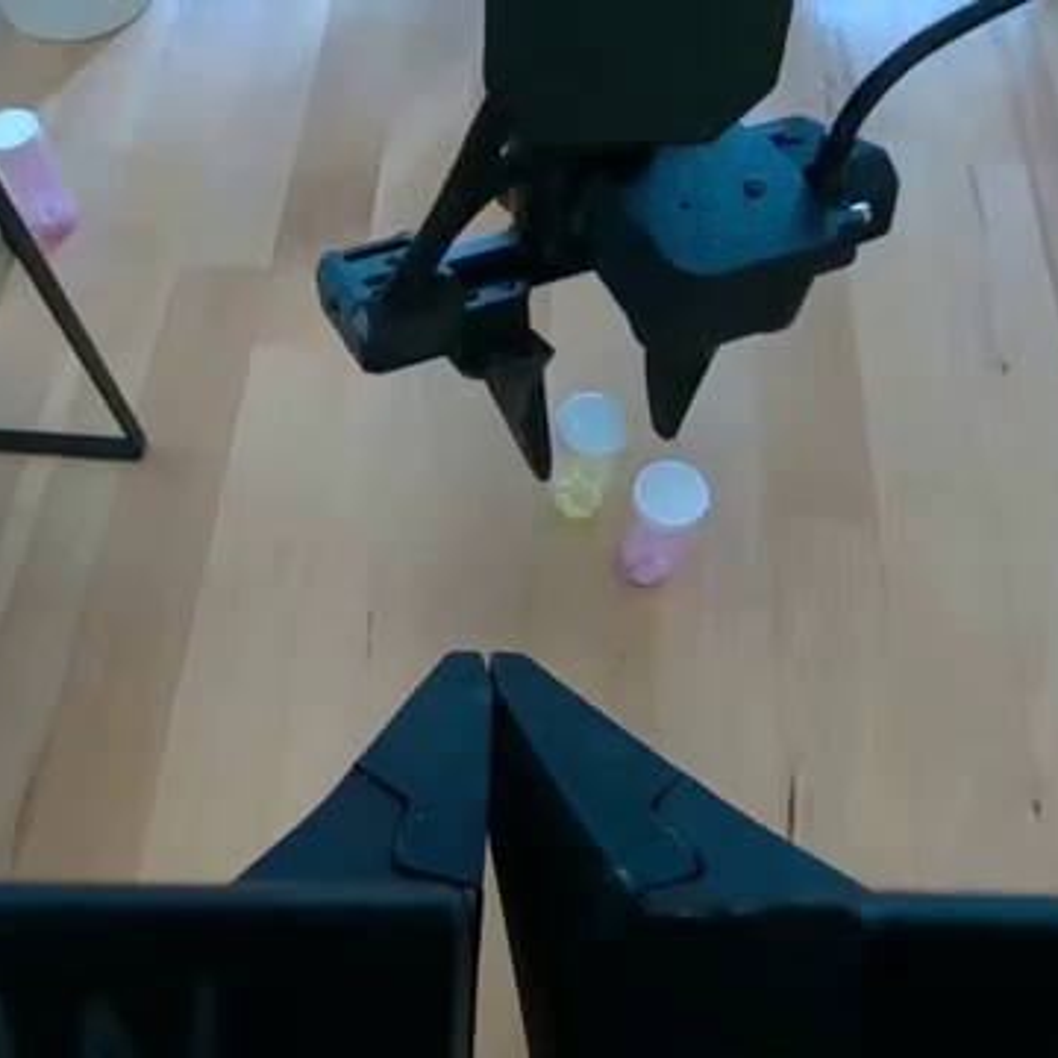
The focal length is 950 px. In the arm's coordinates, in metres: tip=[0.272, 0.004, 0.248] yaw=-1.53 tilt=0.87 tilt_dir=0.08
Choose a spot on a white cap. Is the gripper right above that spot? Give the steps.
White cap: pixel (668, 489)
Where the gripper would land: (462, 954)
Error right in the picture ≈ 0.078 m
Error up in the picture ≈ 0.146 m
Picture right, in the arm's axes = (cos(yaw), sin(yaw)) = (cos(-1.53), sin(-1.53)) = (0.041, -0.999)
Picture up, in the arm's axes = (-sin(yaw), cos(yaw)) = (0.999, 0.041)
Move = error right × picture right + error up × picture up = 0.078 × (0.041, -0.999) + 0.146 × (0.999, 0.041) = (0.149, -0.072) m
Goal = tip + move = (0.272, 0.004) + (0.149, -0.072) = (0.421, -0.068) m
Length of the move = √(0.149² + (-0.072)²) = 0.165 m
Lined up (within 0.02 m)? 0.165 ≥ 0.02, so no
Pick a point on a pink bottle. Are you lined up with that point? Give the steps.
Pink bottle: pixel (10, 133)
Where the gripper would land: (462, 954)
Error right in the picture ≈ -0.203 m
Error up in the picture ≈ 0.351 m
Picture right, in the arm's axes = (cos(yaw), sin(yaw)) = (cos(-1.53), sin(-1.53)) = (0.041, -0.999)
Picture up, in the arm's axes = (-sin(yaw), cos(yaw)) = (0.999, 0.041)
Move = error right × picture right + error up × picture up = -0.203 × (0.041, -0.999) + 0.351 × (0.999, 0.041) = (0.342, 0.217) m
Goal = tip + move = (0.272, 0.004) + (0.342, 0.217) = (0.614, 0.221) m
Length of the move = √(0.342² + 0.217²) = 0.405 m
Lined up (within 0.02 m)? 0.405 ≥ 0.02, so no
